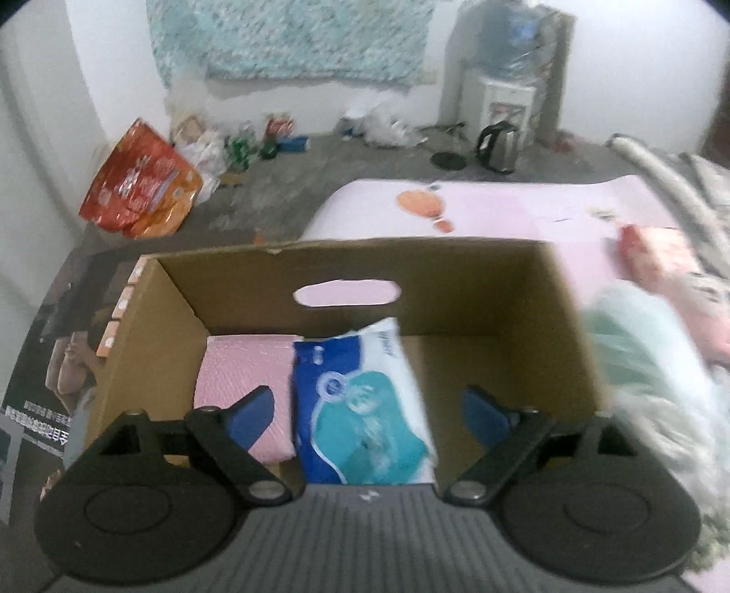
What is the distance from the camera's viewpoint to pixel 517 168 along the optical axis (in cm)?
132.4

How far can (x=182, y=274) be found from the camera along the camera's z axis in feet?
0.77

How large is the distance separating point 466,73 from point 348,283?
1.57m

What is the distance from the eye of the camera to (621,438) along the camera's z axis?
70 mm

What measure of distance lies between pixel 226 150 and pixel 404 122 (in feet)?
2.83

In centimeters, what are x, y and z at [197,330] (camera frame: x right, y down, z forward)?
(-14.8, 1.8, 26.7)

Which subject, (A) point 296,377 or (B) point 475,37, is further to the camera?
(B) point 475,37

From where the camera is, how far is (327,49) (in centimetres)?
121.9

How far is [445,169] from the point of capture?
132.5cm

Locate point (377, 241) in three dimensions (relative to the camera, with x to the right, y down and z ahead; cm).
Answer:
(0.5, -4.5, 22.7)

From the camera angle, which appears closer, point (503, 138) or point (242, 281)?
point (242, 281)

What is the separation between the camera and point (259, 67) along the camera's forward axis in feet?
4.08

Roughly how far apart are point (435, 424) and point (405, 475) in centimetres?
6.1

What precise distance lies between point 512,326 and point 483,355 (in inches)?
1.52

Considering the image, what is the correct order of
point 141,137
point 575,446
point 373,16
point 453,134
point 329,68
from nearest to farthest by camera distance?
point 575,446
point 141,137
point 373,16
point 329,68
point 453,134

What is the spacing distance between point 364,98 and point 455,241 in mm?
1547

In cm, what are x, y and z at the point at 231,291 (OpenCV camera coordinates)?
(-11.0, -1.4, 25.4)

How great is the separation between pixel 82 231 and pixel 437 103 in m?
1.78

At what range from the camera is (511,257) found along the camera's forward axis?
0.23 metres

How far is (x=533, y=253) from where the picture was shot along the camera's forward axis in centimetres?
22.2

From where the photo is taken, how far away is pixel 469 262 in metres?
0.24

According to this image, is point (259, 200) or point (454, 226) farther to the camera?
point (259, 200)

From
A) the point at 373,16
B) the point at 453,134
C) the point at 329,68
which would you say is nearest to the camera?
the point at 373,16
